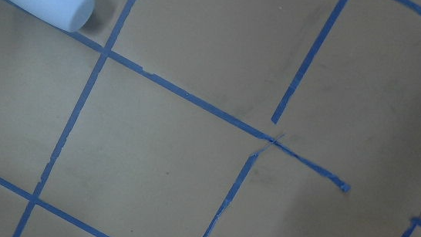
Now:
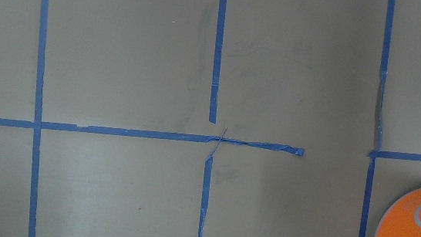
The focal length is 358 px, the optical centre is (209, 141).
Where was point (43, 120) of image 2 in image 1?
[113, 49]
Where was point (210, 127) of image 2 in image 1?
[269, 126]
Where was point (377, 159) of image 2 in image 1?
[417, 227]
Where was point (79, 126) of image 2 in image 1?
[144, 70]
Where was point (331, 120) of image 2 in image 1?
[390, 170]
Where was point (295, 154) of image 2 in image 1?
[340, 187]
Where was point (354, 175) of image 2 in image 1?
[387, 233]
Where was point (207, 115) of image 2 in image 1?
[272, 113]
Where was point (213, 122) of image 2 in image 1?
[274, 122]
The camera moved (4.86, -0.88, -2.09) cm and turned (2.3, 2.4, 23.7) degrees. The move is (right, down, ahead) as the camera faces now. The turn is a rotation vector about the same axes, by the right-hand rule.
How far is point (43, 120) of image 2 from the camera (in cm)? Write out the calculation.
Match in image 1: (113, 49)
Lens distortion: small
Corrected for the turn = (113, 49) rotated by (-2.3, -2.4, -23.7) degrees = (72, 112)
Shift in x = 72 − 43 = 29 px
Pixels from centre = 72 − 209 = -137 px
Depth = (focal length × move right − pixels from centre × move ahead) ÷ shift = (358 × 4.86 − (-137) × (-2.09)) ÷ 29 = (1739.88 − 286.33) ÷ 29 = 1453.55 ÷ 29 = 50.1 cm
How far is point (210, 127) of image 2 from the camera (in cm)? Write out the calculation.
Match in image 1: (269, 126)
Lens distortion: small
Corrected for the turn = (269, 126) rotated by (-2.3, -2.4, -23.7) degrees = (246, 120)
Shift in x = 246 − 210 = 36 px
Pixels from centre = 246 − 209 = 37 px
Depth = (focal length × move right − pixels from centre × move ahead) ÷ shift = (358 × 4.86 − 37 × (-2.09)) ÷ 36 = (1739.88 − (-77.33)) ÷ 36 = 1817.21 ÷ 36 = 50.5 cm
